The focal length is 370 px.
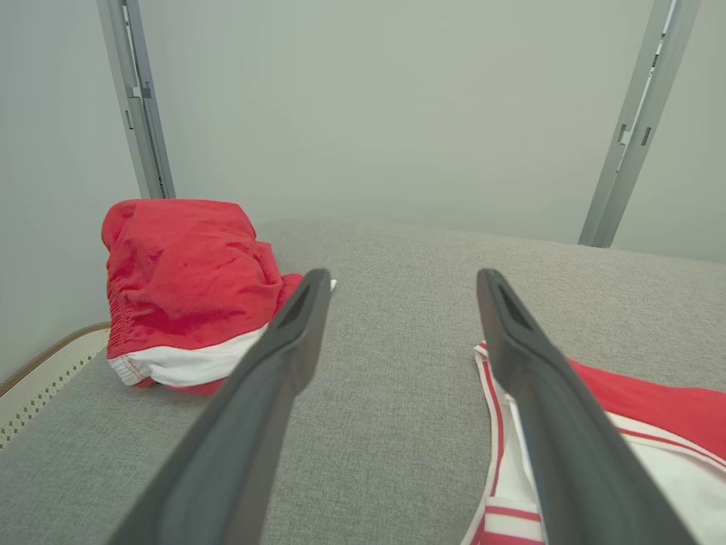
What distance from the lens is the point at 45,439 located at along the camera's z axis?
0.846 ft

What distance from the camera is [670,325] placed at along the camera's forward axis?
33.2 cm

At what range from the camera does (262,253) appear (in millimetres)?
390

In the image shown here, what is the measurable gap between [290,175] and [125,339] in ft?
2.102

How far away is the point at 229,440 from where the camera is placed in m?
0.063

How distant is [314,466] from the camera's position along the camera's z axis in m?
0.234

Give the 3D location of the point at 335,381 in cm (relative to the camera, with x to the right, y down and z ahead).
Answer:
(-2.1, 8.3, 28.5)

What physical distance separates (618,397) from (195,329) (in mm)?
301

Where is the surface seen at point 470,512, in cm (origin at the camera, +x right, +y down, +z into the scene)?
(6.2, 14.0, 21.2)

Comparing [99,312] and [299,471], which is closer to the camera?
[299,471]

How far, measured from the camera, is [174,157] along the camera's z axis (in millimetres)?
881

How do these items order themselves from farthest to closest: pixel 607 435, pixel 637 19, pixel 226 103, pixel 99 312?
1. pixel 226 103
2. pixel 99 312
3. pixel 637 19
4. pixel 607 435

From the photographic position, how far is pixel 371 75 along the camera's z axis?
70.8cm

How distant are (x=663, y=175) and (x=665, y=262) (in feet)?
1.127

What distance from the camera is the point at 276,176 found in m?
0.855

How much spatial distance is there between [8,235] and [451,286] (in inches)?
24.31

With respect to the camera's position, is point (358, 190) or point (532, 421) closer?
point (532, 421)

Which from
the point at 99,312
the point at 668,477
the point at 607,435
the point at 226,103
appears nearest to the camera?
the point at 607,435

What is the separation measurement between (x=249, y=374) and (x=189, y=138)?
0.919m

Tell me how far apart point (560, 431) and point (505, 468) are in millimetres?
187

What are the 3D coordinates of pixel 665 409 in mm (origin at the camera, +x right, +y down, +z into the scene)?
(206, 94, 236)

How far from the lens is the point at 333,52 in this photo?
0.700m

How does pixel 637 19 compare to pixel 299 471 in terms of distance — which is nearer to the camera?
pixel 299 471
